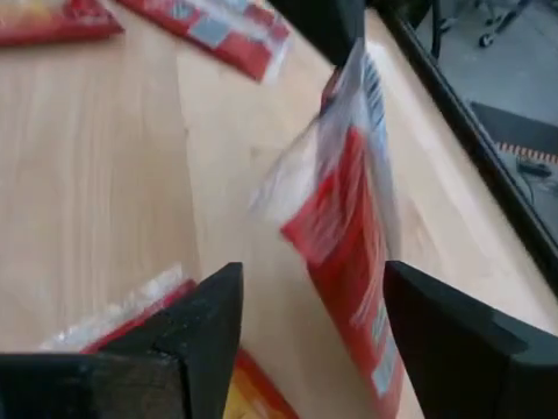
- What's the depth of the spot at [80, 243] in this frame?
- About 18.5 cm.
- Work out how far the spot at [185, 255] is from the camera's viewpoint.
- Approximately 20.4 cm.
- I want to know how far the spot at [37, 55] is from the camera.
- Its depth is about 24.3 cm.
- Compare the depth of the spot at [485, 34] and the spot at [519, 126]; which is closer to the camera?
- That would be the spot at [519, 126].
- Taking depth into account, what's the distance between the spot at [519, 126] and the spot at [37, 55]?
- About 303.9 cm, straight-line.
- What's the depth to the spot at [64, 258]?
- Estimated at 17.8 cm.
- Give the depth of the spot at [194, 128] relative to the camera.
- Depth: 26.2 cm.
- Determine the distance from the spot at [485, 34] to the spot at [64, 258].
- They're about 411.3 cm apart.
